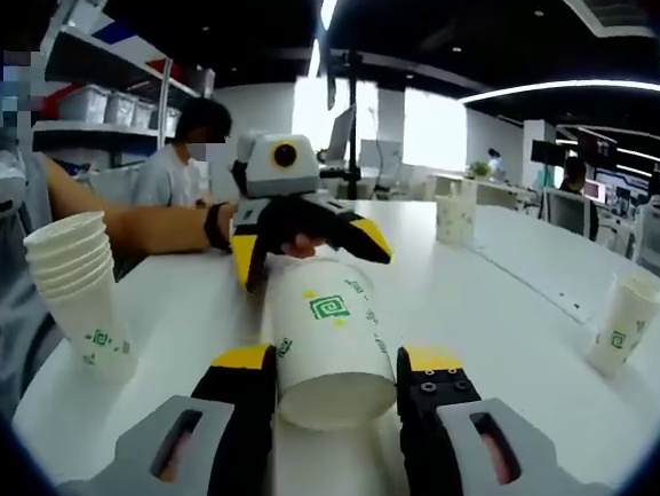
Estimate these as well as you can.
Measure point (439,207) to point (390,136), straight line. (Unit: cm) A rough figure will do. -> Roughly 504 centimeters.
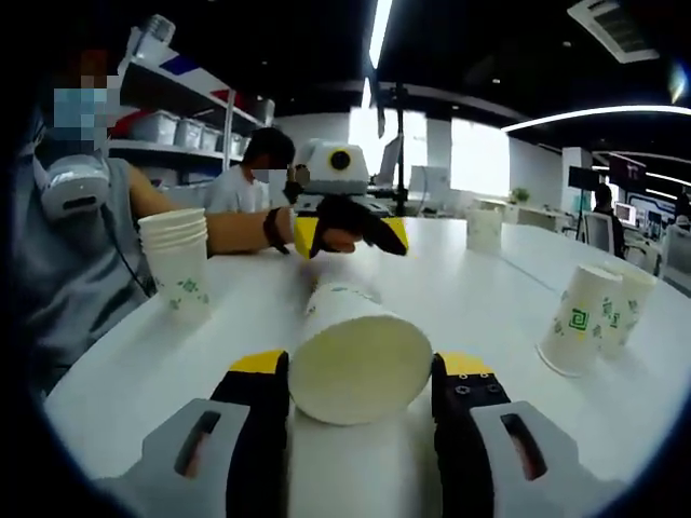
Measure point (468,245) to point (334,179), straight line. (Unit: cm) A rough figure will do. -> Roughly 35 centimeters.
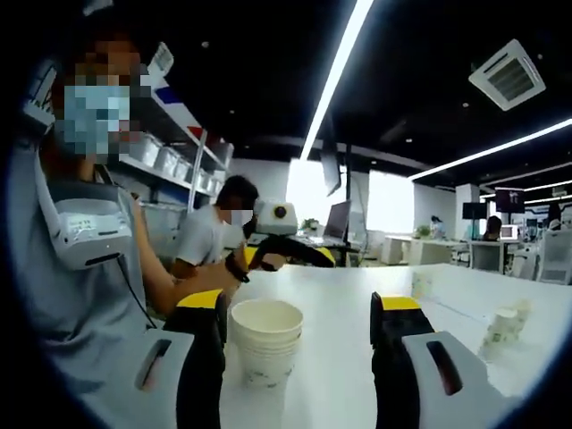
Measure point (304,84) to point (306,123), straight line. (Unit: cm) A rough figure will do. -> Roughly 112 centimeters.
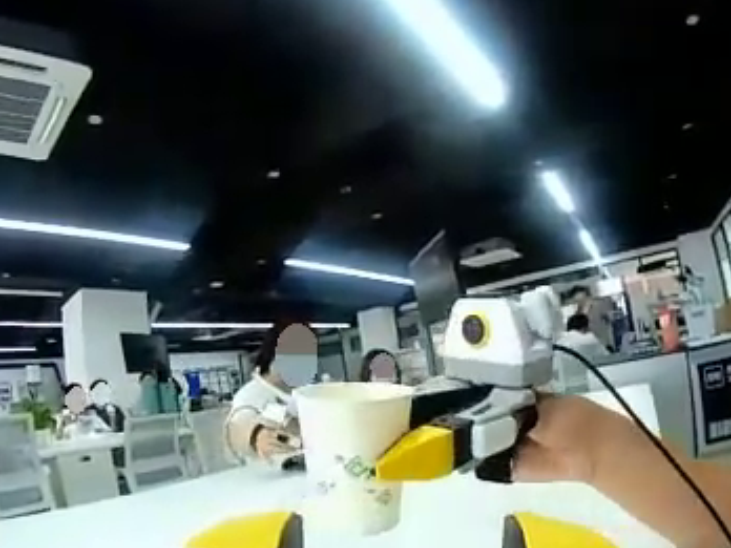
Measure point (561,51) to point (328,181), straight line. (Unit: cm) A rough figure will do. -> Roughly 232 centimeters.
